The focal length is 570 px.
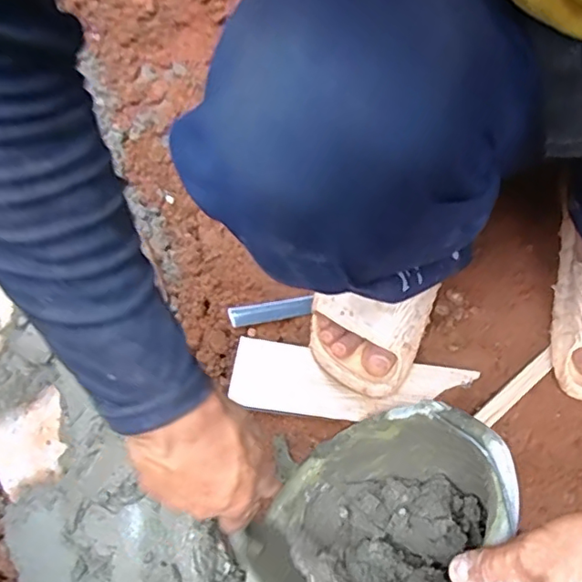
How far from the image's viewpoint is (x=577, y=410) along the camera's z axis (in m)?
0.586

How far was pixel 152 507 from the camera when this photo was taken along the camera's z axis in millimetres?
547

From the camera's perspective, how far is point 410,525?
0.496 m

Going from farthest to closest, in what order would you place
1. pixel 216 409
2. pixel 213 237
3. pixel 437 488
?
1. pixel 213 237
2. pixel 437 488
3. pixel 216 409

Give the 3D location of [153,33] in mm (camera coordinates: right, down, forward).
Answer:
(-162, -304, 777)

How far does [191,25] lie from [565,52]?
21.80 inches

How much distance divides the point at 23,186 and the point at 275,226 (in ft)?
0.401

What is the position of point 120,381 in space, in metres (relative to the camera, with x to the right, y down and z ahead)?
(-0.095, 0.053, 0.331)

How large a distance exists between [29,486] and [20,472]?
0.061ft

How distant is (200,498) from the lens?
381 millimetres

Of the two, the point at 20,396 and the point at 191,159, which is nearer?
the point at 191,159

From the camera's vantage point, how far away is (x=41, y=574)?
56.2 cm

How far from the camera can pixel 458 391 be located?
0.612m

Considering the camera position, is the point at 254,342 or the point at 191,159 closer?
the point at 191,159

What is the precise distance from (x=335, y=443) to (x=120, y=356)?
0.955 ft

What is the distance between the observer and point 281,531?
20.70 inches

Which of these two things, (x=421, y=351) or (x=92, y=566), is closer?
(x=92, y=566)

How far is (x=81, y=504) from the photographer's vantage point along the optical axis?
562mm

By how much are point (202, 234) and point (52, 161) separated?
455mm

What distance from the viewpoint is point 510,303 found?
644 millimetres

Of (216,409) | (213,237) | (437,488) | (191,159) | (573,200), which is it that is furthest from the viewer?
(213,237)

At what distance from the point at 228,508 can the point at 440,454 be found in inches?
8.65

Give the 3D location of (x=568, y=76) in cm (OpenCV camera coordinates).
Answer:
(15.6, -11.7, 32.9)
